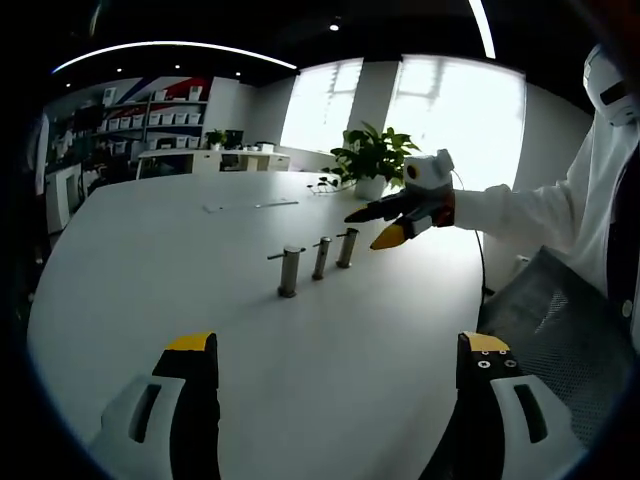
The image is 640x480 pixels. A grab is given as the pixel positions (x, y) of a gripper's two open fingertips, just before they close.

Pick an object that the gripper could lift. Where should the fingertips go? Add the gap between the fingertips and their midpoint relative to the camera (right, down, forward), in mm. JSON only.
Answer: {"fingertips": [[255, 275], [312, 269]], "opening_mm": 73, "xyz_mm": [-59, 33, 248]}

